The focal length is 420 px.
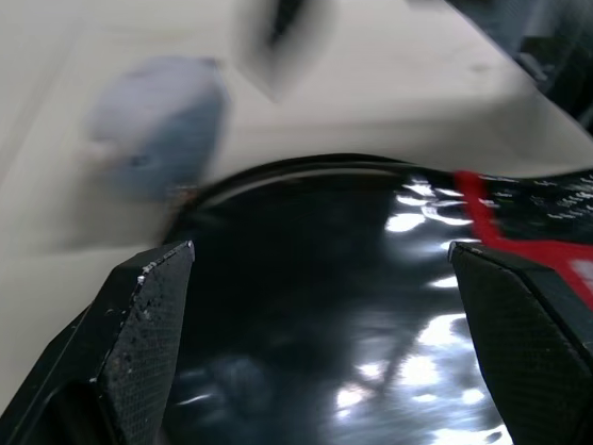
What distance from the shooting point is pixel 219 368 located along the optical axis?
0.148 m

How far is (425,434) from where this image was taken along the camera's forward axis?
0.141 meters

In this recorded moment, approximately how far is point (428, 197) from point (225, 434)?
5.80 inches

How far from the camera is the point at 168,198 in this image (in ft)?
0.703

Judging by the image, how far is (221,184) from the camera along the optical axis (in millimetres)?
214

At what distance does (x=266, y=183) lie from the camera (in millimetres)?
220

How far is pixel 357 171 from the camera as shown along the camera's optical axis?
0.229 meters

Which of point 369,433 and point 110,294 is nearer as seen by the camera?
point 110,294

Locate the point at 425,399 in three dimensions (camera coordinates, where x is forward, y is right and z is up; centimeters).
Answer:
(14.9, 4.5, -6.3)

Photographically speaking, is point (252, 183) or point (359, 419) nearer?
point (359, 419)

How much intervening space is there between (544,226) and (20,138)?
0.964 ft

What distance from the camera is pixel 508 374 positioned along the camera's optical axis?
7.7cm

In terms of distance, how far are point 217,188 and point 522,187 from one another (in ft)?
0.516

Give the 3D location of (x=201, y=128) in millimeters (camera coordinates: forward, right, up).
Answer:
(218, -50, 49)

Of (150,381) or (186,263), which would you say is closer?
(150,381)

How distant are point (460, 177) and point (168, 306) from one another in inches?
7.15

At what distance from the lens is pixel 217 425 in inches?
5.32

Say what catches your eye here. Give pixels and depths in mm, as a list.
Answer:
- grey fluffy charm (160, 126): 192 mm
